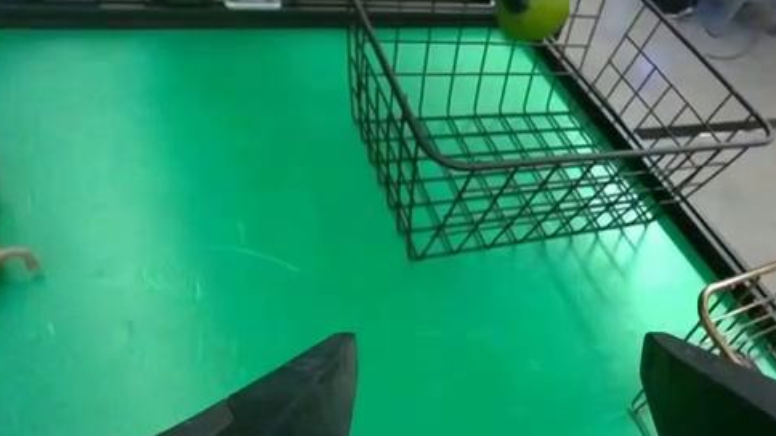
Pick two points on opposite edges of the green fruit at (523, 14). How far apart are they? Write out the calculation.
Actual span ≈ 4.1 cm
Opposite edges: (497, 14), (568, 14)
Span in the image = 568 − 497 = 71 px
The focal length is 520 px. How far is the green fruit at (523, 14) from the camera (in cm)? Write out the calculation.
Depth = focal length × actual span ÷ span in the image = 520 × 4.1 ÷ 71 = 30.0 cm
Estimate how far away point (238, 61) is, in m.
0.456
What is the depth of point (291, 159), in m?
0.407
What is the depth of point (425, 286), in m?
0.373
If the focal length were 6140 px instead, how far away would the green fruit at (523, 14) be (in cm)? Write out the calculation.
Depth = focal length × actual span ÷ span in the image = 6140 × 4.1 ÷ 71 = 354.6 cm
